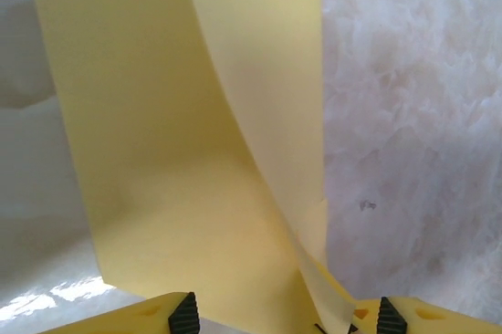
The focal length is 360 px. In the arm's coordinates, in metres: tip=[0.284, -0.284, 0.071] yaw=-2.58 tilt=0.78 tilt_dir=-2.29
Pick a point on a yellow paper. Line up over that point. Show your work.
Yellow paper: pixel (164, 160)
Spot straight below the gripper: (187, 246)
Error right in the picture: about -0.006 m
Error up in the picture: about 0.033 m
Picture right, in the arm's axes = (cos(yaw), sin(yaw)) = (cos(-2.58), sin(-2.58)) = (-0.846, -0.533)
Picture up, in the arm's axes = (-sin(yaw), cos(yaw)) = (0.533, -0.846)
Move = error right * picture right + error up * picture up = -0.006 * (-0.846, -0.533) + 0.033 * (0.533, -0.846) = (0.023, -0.025) m
Target = tip + move = (0.284, -0.284) + (0.023, -0.025) = (0.307, -0.309) m
Length of the move = sqrt(0.023^2 + (-0.025)^2) = 0.034 m
Already lined up (within 0.02 m)? 0.034 >= 0.02, so no
